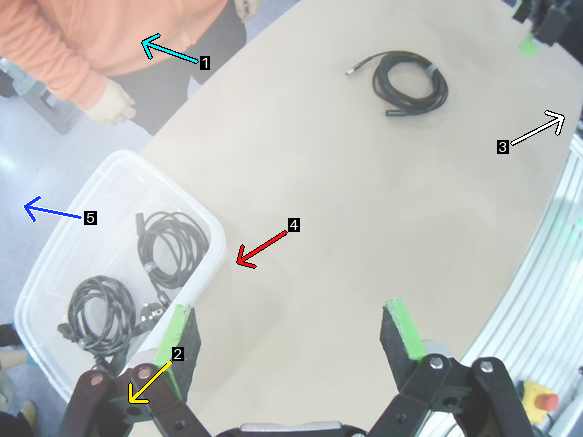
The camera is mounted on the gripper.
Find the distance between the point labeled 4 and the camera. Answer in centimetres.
46.6

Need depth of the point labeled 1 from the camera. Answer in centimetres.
48.7

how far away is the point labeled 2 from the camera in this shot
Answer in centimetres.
8.6

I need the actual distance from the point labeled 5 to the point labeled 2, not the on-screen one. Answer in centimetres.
211.6

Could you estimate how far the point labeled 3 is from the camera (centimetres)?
46.9

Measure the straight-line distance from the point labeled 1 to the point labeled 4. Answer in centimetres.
42.5

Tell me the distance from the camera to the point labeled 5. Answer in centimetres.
152.4

